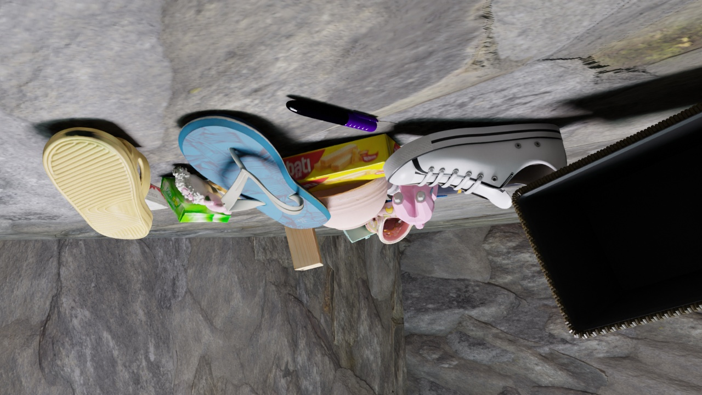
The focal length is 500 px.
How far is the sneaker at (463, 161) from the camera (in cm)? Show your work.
Edges: (384, 176), (566, 162)
True size parallel to the image plane ≈ 23.5 cm
Size in pixels = √((566 − 384)² + (176 − 162)²) = 183 px
Depth = focal length × true size / size in pixels = 500 × 23.5 / 183 = 64.2 cm
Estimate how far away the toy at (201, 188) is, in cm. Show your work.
Edges: (172, 173), (231, 213)
True size parallel to the image plane ≈ 11.8 cm
Size in pixels = √((231 − 172)² + (213 − 173)²) = 71 px
Depth = focal length × true size / size in pixels = 500 × 11.8 / 71 = 83.1 cm
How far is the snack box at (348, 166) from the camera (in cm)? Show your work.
Edges: (289, 173), (399, 146)
True size parallel to the image plane ≈ 16.4 cm
Size in pixels = √((399 − 289)² + (173 − 146)²) = 113 px
Depth = focal length × true size / size in pixels = 500 × 16.4 / 113 = 72.6 cm
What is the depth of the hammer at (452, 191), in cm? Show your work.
Edges: (387, 193), (516, 189)
True size parallel to the image plane ≈ 27.8 cm
Size in pixels = √((516 − 387)² + (193 − 189)²) = 129 px
Depth = focal length × true size / size in pixels = 500 × 27.8 / 129 = 107.8 cm
